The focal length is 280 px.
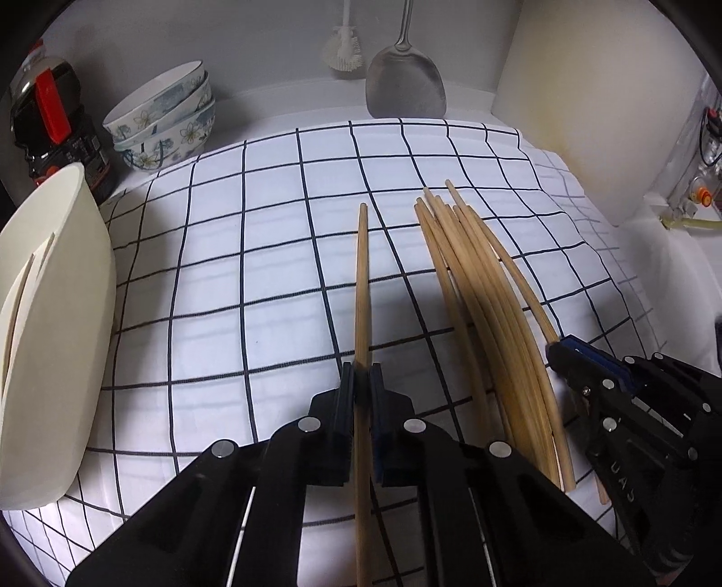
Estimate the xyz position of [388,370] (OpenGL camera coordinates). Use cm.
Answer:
(1.3, -3.3, -13.1)

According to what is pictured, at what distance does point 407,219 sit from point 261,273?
0.338 ft

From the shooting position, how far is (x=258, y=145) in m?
0.196

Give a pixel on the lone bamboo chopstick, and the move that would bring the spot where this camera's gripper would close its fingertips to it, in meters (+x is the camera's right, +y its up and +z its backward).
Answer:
(362, 280), offset (0.001, 0.047, -0.024)

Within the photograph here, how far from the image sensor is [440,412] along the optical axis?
12.1 cm

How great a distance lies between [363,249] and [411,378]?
8.2cm

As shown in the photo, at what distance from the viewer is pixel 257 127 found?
0.262 metres

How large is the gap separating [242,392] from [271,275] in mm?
69

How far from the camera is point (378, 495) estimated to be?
0.101 m

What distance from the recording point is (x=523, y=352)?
0.132m

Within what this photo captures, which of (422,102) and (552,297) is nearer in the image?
(552,297)

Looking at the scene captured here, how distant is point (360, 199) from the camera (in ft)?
0.626

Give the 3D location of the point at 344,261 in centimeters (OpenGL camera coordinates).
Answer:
(-1.0, 2.4, -16.2)

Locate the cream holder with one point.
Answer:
(45, 325)

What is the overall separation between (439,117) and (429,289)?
0.230 meters

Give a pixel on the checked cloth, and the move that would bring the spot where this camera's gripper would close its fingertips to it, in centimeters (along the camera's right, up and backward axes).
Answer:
(217, 280), offset (-8.7, 4.8, -2.1)

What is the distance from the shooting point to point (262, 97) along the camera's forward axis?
253 mm

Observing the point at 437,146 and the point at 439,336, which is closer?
the point at 439,336

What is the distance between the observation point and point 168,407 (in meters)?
0.111

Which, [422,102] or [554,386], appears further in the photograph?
[422,102]
